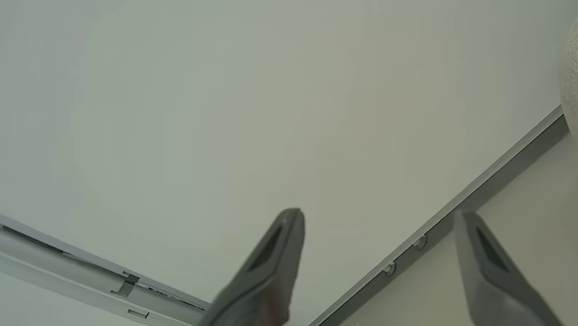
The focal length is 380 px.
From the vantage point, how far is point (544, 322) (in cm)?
6.1

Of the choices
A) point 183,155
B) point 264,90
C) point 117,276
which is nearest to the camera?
point 264,90

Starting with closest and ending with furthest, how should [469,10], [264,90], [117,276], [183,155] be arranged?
[469,10], [264,90], [183,155], [117,276]

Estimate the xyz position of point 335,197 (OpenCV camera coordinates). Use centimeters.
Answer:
(8.9, 6.6, 71.7)

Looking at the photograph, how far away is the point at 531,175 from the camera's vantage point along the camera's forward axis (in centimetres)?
64.1

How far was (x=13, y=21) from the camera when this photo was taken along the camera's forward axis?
1.955ft

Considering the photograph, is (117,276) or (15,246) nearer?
(15,246)

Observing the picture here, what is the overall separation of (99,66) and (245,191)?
0.292 m

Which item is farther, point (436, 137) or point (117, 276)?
point (117, 276)

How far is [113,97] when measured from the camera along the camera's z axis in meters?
0.648

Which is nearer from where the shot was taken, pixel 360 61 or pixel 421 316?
pixel 360 61

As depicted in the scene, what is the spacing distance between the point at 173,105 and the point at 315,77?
0.228 m

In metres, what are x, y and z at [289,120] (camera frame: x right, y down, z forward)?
(0.004, -0.070, 0.646)

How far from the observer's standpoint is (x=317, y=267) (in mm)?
812

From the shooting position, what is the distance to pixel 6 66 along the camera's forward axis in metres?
0.631

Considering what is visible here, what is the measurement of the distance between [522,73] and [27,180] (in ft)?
2.807

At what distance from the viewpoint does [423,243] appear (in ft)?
2.645

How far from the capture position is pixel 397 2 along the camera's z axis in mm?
537

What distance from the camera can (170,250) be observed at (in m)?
0.814

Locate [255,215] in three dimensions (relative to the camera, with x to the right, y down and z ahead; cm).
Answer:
(-6.1, 10.3, 75.4)

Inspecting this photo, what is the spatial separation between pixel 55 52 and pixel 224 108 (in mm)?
241

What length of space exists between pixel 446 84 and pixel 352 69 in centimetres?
15.5

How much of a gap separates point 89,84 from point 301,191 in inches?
14.49
